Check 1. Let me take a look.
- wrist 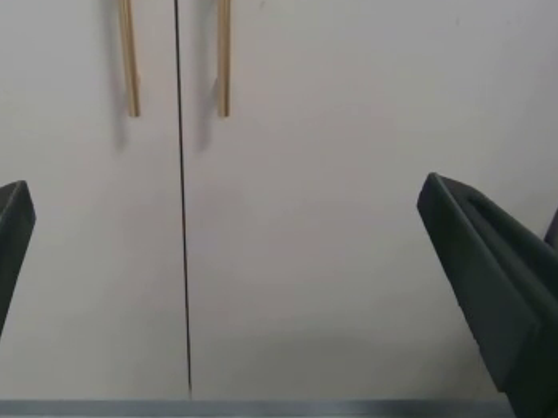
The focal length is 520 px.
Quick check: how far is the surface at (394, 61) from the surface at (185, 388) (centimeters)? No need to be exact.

~52 centimeters.

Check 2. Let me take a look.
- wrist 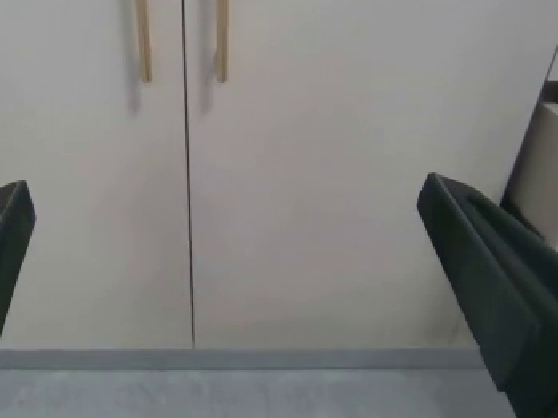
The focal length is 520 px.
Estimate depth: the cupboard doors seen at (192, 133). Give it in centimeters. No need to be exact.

~62 centimeters.

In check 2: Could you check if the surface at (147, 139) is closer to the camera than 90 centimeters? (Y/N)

Y.

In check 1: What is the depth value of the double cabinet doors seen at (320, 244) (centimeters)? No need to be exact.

~61 centimeters.

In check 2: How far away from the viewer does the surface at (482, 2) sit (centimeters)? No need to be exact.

~58 centimeters.

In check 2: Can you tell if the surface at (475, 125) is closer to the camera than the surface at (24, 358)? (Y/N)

Y.

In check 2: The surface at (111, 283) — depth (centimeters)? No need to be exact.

~74 centimeters.

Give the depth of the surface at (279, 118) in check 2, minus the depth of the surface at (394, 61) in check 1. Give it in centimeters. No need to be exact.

13 centimeters.

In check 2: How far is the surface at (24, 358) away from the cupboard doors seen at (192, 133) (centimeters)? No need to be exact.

~56 centimeters.

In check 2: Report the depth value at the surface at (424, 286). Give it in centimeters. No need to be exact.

~81 centimeters.

